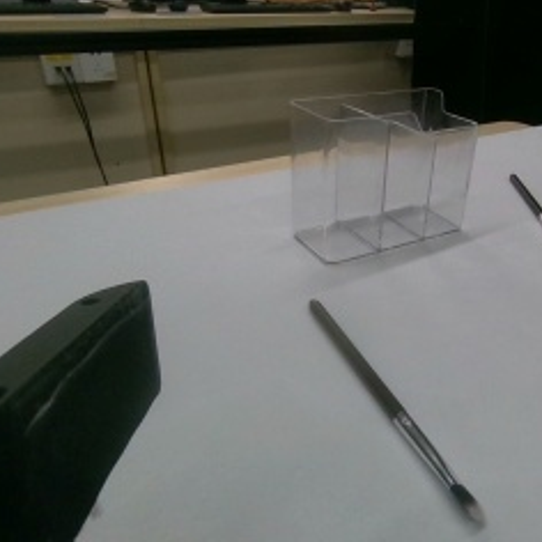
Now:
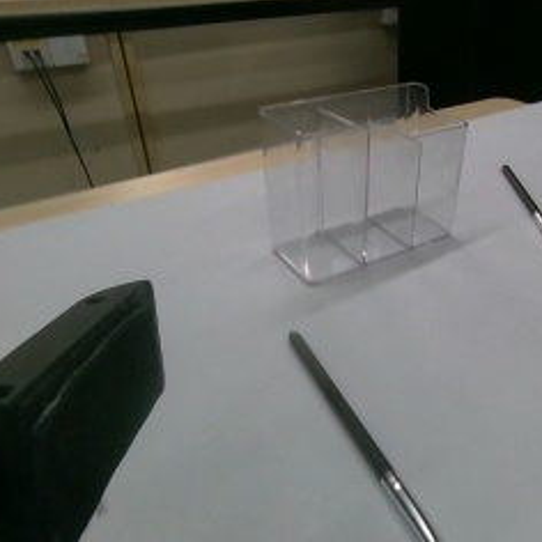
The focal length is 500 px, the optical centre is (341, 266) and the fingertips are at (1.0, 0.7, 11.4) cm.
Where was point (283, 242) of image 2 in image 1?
[304, 229]
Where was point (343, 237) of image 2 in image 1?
[360, 228]
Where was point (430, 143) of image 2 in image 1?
[444, 143]
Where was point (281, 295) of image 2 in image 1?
[300, 272]
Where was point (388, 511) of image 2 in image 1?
[400, 444]
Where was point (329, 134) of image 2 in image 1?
[352, 128]
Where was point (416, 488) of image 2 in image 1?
[427, 428]
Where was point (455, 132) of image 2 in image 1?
[468, 131]
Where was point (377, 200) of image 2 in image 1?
[393, 197]
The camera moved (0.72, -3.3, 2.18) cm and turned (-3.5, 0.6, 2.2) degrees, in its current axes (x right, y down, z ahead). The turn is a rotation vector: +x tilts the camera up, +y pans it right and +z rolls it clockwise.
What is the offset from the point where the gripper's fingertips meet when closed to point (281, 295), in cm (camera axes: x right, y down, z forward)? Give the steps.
Same point in image 1: (300, 272)
Lens distortion: small
Corrected for the turn = (300, 272) rotated by (3.5, -0.6, -2.2) degrees = (294, 243)
Disparity in y = 243 − 295 = -52 px
Pixels from centre = 243 − 266 = -23 px
Depth = (focal length × move down − pixels from centre × move ahead) / disparity = (500 × (-3.3) − (-23) × 2.18) / (-52) = (-1650 − (-50.14)) / (-52) = -1599.86 / (-52) = 30.8 cm
Right of the camera = (x − centre x) × depth / focal length = (281 − 341) × 30.8 / 500 = -3.7 cm
Down from the camera = (y − centre y) × depth / focal length = (295 − 266) × 30.8 / 500 = 1.8 cm
From the fingertips = (right, down, depth) − fingertips = (-3.7, 1.8, 30.8) − (1.0, 0.7, 11.4) = (-4.7, 1.1, 19.4) cm
Between the fingers? no
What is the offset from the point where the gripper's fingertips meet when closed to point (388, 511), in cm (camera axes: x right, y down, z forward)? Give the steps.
Same point in image 1: (400, 444)
Lens distortion: small
Corrected for the turn = (400, 444) rotated by (3.5, -0.6, -2.2) degrees = (400, 408)
Disparity in y = 408 − 511 = -103 px
Pixels from centre = 408 − 266 = 142 px
Depth = (focal length × move down − pixels from centre × move ahead) / disparity = (500 × (-3.3) − 142 × 2.18) / (-103) = (-1650 − 309.56) / (-103) = -1959.56 / (-103) = 19.0 cm
Right of the camera = (x − centre x) × depth / focal length = (388 − 341) × 19.0 / 500 = 1.8 cm
Down from the camera = (y − centre y) × depth / focal length = (511 − 266) × 19.0 / 500 = 9.3 cm
From the fingertips = (right, down, depth) − fingertips = (1.8, 9.3, 19.0) − (1.0, 0.7, 11.4) = (0.8, 8.6, 7.6) cm
Between the fingers? no
